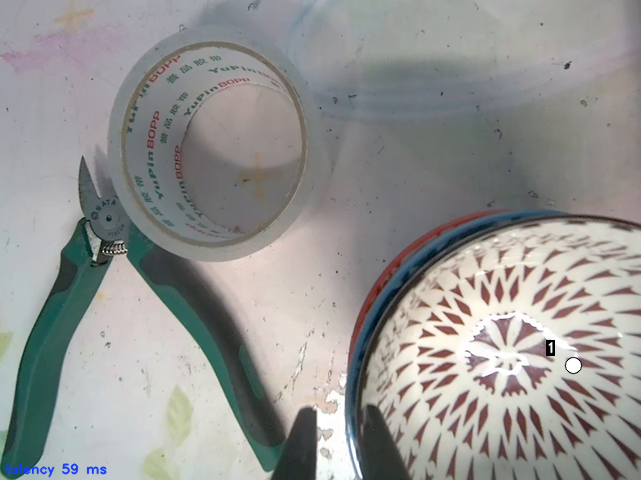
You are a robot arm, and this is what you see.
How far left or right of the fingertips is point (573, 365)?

right by 9.3 cm

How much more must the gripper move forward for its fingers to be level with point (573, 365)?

3.7 cm

